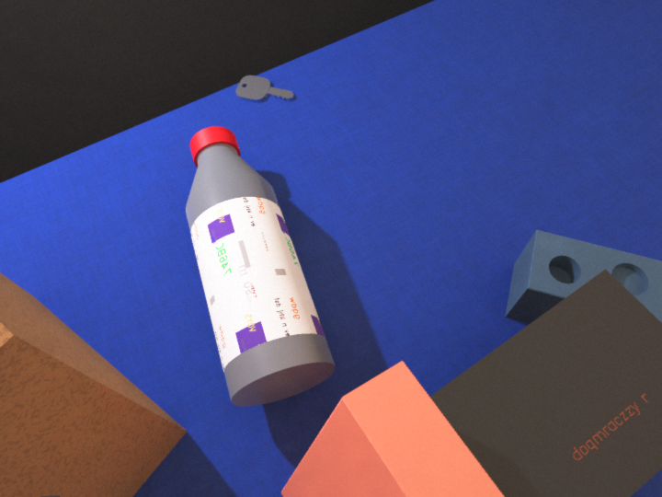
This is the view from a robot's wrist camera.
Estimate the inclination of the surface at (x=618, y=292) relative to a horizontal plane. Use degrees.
0 deg
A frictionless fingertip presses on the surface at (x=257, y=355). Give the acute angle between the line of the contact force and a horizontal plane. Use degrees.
75 deg
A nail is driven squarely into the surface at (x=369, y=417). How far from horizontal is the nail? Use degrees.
72 deg
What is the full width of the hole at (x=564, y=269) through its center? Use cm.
1.6 cm
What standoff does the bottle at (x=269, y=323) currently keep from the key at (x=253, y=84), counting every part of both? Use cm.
6.1 cm
